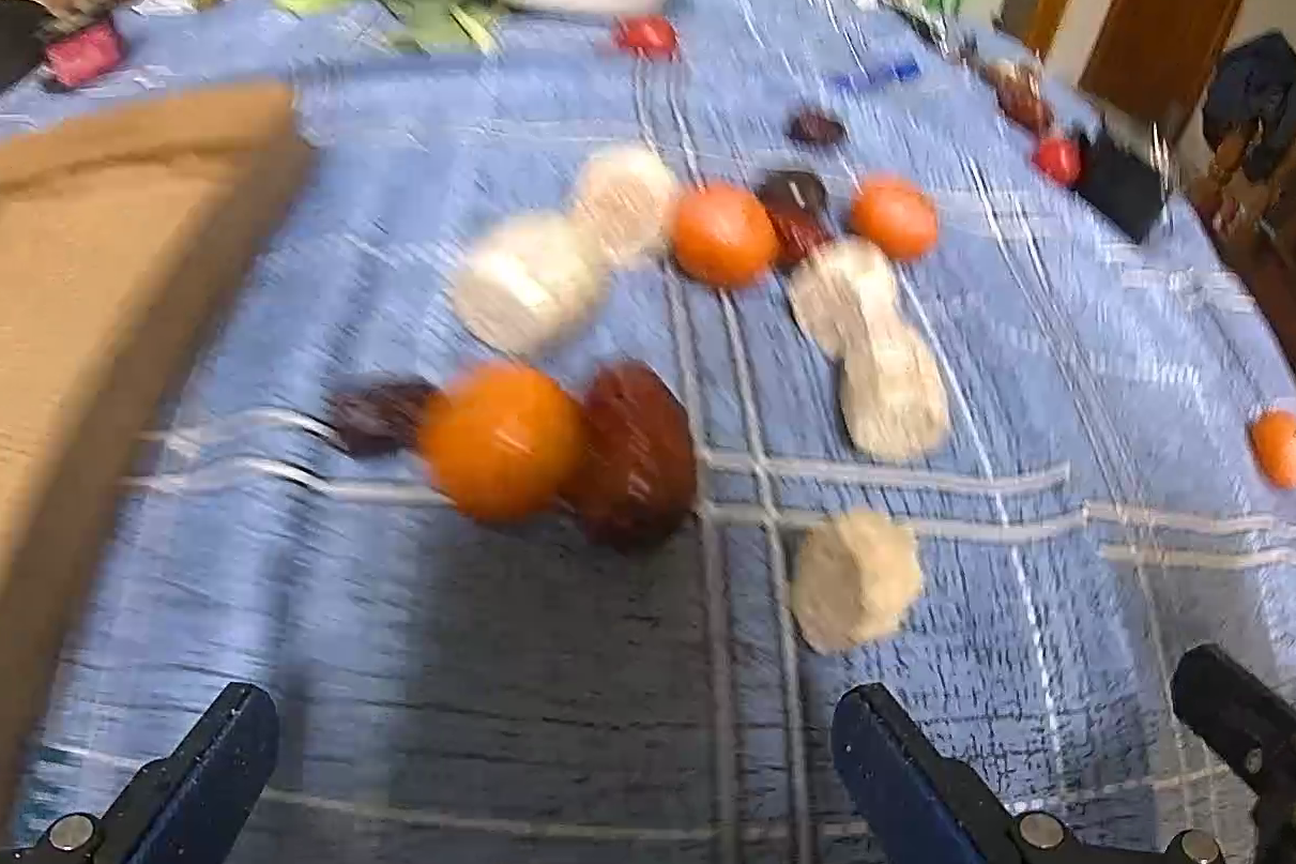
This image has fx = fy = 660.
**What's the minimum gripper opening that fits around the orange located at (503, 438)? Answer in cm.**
3.2 cm.

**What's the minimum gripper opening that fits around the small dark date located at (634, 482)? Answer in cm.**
2.3 cm.

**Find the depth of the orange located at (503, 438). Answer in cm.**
12.8 cm.

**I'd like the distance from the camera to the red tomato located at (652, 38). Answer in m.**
0.261 m.

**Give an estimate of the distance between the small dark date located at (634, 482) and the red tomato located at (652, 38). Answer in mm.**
257 mm.

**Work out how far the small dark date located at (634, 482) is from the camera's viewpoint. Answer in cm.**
12.8 cm.

